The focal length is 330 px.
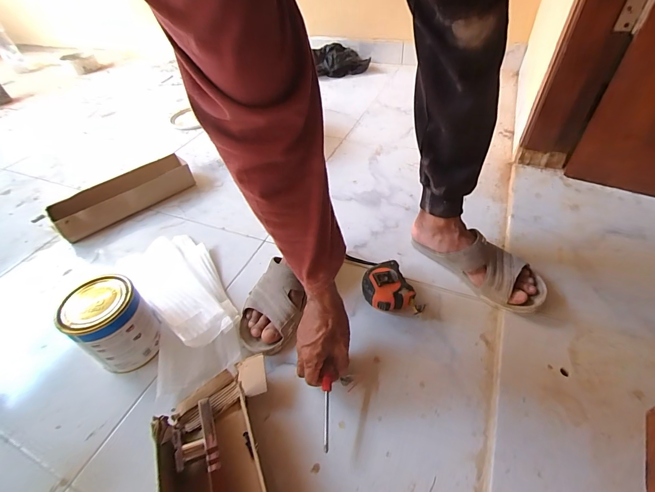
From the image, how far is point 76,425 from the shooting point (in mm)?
502

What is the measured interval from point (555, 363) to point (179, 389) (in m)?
0.575

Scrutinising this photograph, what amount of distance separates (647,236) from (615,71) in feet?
1.116

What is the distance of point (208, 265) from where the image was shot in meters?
0.704

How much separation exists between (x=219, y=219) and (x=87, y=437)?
49.4 centimetres

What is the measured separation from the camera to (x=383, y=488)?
1.367ft

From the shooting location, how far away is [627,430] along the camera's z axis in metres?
0.433

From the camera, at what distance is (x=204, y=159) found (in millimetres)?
1023

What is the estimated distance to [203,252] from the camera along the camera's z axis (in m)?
0.730

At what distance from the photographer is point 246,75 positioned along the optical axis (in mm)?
234

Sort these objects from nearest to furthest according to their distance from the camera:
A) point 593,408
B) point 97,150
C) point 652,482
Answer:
point 652,482, point 593,408, point 97,150

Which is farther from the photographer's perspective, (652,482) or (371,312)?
(371,312)

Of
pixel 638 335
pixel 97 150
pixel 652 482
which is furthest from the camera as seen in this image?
pixel 97 150

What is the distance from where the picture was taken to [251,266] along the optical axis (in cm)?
70.6

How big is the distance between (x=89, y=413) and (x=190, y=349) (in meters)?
0.179

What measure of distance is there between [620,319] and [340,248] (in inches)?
19.48

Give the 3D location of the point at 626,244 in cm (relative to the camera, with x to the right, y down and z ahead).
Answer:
(59.0, -0.2, 65.0)

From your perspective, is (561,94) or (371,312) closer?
(371,312)

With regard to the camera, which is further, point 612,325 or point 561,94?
point 561,94

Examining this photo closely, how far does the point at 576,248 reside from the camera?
65.2 cm

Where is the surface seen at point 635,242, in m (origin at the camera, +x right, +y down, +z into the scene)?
(0.608, -0.007, 0.651)

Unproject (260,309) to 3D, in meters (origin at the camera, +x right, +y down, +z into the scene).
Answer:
(-0.118, 0.111, 0.581)

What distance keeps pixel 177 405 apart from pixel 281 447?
0.172m
